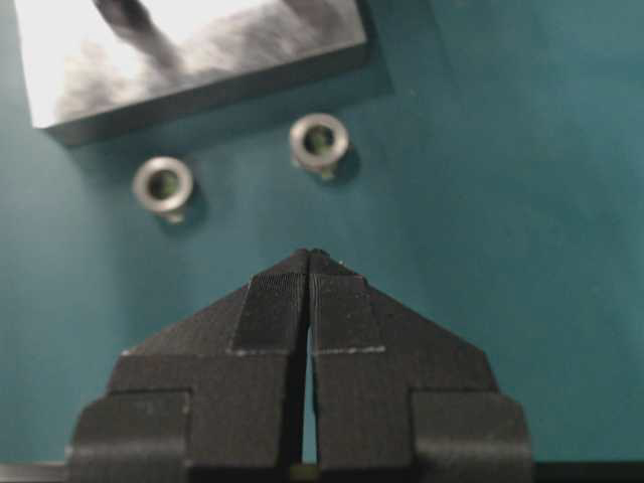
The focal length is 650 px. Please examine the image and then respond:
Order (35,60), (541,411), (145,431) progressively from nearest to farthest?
(145,431) < (541,411) < (35,60)

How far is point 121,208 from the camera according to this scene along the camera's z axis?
0.296 meters

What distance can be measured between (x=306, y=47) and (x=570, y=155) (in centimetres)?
12.4

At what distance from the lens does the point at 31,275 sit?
292 millimetres

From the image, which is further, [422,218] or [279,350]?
[422,218]

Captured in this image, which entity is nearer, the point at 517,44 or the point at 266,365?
the point at 266,365

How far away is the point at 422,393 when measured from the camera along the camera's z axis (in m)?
0.080

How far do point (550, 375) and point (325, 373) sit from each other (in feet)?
0.670

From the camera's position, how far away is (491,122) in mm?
293

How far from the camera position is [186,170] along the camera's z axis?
0.943 feet

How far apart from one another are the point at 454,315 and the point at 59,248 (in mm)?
177

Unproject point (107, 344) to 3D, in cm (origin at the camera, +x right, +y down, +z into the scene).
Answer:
(-9.1, 4.0, 28.3)

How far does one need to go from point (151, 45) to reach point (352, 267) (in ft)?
0.432

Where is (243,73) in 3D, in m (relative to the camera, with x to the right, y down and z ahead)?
(-0.032, -0.076, 0.282)

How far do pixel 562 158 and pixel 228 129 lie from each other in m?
0.150

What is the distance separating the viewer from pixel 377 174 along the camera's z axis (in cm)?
29.1

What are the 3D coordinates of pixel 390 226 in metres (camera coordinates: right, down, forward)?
(0.032, -0.011, 0.286)

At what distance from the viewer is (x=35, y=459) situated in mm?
274

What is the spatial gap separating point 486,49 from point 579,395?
0.159 meters

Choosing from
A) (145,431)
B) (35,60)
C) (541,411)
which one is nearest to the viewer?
(145,431)

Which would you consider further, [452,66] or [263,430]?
[452,66]

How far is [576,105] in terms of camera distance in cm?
29.2

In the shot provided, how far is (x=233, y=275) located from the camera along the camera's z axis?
0.937ft
